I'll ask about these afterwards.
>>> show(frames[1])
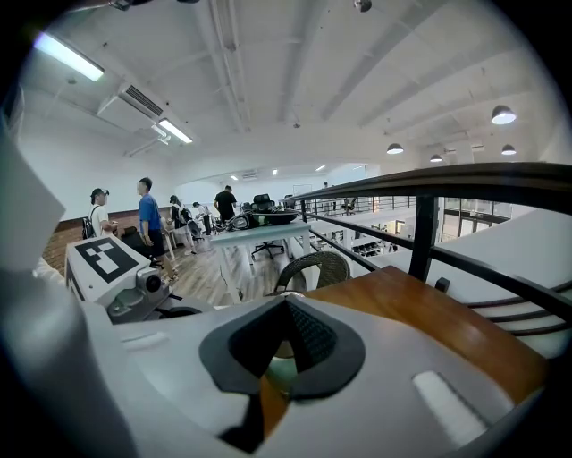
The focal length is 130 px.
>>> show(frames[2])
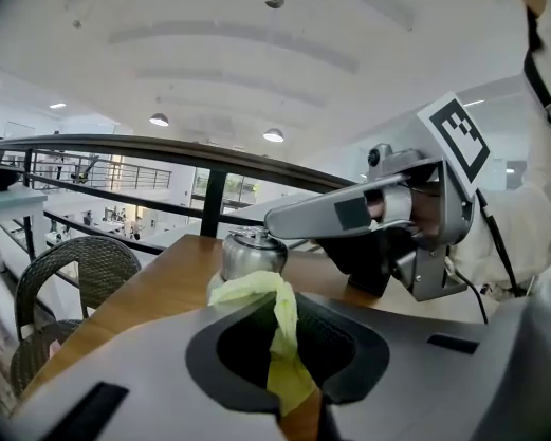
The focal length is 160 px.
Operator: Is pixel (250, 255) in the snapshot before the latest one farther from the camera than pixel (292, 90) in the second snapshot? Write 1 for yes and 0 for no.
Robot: 0
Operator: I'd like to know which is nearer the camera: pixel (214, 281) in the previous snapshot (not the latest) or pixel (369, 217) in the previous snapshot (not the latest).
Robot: pixel (214, 281) in the previous snapshot (not the latest)
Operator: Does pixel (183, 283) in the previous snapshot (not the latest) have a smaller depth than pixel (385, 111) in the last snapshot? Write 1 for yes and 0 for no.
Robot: 0
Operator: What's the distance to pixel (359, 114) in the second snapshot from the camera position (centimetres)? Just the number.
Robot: 239
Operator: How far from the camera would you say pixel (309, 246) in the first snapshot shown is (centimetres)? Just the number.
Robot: 112
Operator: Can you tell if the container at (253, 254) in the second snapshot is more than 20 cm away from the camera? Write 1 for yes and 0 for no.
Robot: 0
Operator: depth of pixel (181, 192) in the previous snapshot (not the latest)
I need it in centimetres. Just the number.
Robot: 422
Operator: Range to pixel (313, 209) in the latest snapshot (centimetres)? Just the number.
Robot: 10
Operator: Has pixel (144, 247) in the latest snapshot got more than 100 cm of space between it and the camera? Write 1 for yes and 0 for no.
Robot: 0
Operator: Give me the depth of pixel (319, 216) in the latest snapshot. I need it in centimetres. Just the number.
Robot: 10
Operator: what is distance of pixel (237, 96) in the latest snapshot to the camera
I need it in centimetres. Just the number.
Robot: 375
